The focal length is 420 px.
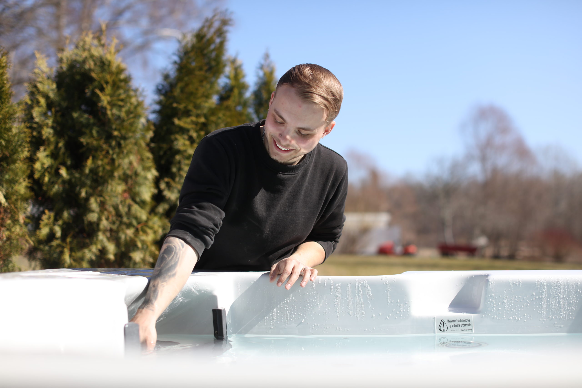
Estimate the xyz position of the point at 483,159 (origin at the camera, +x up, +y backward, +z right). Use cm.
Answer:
(182, -2242, 1027)

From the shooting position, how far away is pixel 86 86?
10.9ft

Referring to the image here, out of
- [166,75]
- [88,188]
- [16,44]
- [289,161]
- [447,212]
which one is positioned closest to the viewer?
[289,161]

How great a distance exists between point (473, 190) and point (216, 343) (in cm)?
2205

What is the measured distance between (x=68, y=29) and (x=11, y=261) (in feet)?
25.2

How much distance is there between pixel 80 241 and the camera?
10.6ft

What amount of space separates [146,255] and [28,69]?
6.65m

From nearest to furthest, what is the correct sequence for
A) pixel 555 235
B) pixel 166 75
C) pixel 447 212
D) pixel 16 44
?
pixel 166 75 < pixel 16 44 < pixel 555 235 < pixel 447 212

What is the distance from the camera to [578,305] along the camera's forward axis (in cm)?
181

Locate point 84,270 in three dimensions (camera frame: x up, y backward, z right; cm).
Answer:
(-33, -180, -88)

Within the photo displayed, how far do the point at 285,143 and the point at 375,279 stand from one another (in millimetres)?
705

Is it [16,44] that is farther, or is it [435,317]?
[16,44]

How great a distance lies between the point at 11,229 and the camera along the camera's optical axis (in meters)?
2.59

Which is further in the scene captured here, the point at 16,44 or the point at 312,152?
the point at 16,44

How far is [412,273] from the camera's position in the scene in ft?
6.25

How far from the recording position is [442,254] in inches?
664

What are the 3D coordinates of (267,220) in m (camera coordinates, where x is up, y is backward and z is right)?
(-0.11, -1.78, -0.10)

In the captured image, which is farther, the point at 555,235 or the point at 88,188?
the point at 555,235

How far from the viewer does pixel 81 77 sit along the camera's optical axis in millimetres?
3322

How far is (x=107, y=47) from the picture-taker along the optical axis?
136 inches

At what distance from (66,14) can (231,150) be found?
8317 mm

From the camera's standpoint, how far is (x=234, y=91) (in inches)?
167

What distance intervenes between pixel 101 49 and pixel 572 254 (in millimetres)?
15667
